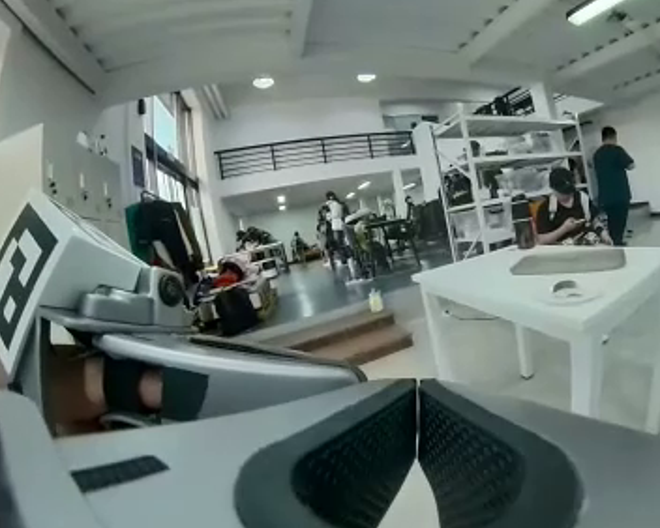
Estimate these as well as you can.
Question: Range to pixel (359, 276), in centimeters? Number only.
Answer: 427.0

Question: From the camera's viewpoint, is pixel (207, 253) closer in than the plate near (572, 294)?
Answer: No.

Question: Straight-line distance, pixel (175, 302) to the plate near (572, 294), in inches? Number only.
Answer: 26.1

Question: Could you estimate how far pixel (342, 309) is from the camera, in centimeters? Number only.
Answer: 287.6

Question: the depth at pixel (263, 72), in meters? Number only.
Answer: 2.380

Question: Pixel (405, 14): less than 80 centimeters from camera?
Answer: No.

